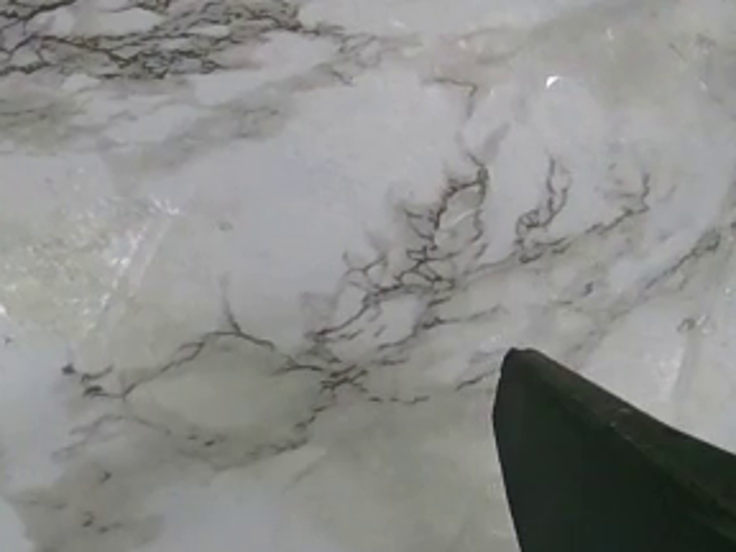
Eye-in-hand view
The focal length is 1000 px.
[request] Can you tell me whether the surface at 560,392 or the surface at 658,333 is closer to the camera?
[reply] The surface at 560,392.
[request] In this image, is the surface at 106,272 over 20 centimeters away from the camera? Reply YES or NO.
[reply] YES.
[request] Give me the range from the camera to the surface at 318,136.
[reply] 32.1 centimeters.
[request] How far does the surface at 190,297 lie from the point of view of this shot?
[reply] 31.0 centimeters.
